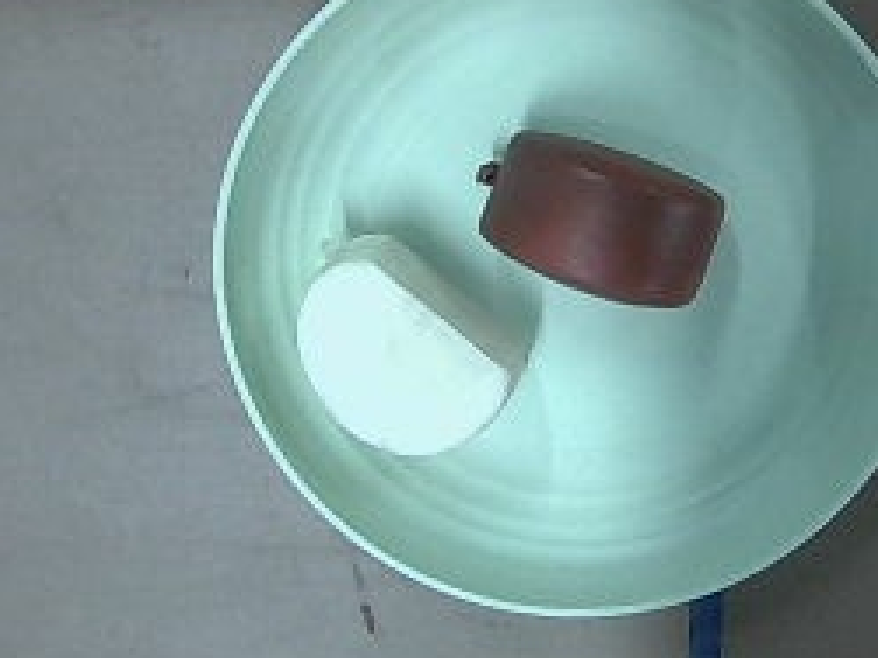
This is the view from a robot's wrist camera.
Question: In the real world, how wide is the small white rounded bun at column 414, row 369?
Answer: Approximately 6.0 cm.

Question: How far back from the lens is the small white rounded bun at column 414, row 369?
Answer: The depth is 43.6 cm.

